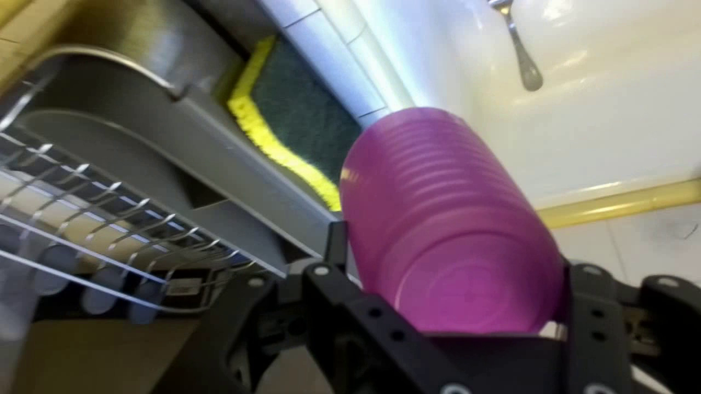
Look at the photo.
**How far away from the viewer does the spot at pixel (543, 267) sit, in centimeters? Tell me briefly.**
The range from the camera to the spot at pixel (543, 267) is 12.2 centimeters.

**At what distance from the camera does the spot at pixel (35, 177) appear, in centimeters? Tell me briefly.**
The spot at pixel (35, 177) is at a depth of 42.0 centimeters.

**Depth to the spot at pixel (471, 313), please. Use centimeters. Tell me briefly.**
The camera is separated from the spot at pixel (471, 313) by 12.6 centimeters.

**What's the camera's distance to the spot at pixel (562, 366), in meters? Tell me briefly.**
Seen from the camera, the spot at pixel (562, 366) lies at a depth of 0.078 meters.

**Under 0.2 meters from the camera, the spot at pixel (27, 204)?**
No.

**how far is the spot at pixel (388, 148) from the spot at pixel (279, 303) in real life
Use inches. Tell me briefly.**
The distance from the spot at pixel (279, 303) to the spot at pixel (388, 148) is 3.0 inches.

